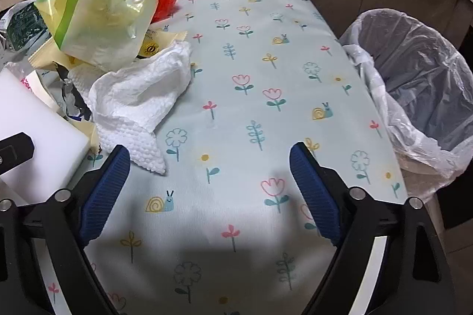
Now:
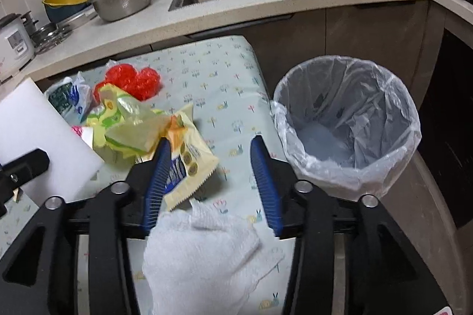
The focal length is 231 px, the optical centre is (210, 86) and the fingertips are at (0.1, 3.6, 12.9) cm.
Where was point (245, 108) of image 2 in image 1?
[317, 48]
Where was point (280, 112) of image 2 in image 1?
[369, 62]
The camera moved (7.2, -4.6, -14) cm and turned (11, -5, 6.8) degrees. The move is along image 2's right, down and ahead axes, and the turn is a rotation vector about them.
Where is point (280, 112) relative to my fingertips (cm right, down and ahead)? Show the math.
Same point in image 1: (369, 62)
Lens distortion: too large to triangulate
Depth ≈ 31.7 cm
Right of the camera ≈ 10.0 cm
Down from the camera ≈ 3.7 cm
Offset = (right, down, depth) - fingertips = (10.0, 3.7, 31.7) - (0.1, 3.6, 12.9) = (9.9, 0.1, 18.8) cm
Is that point where the fingertips would close? no
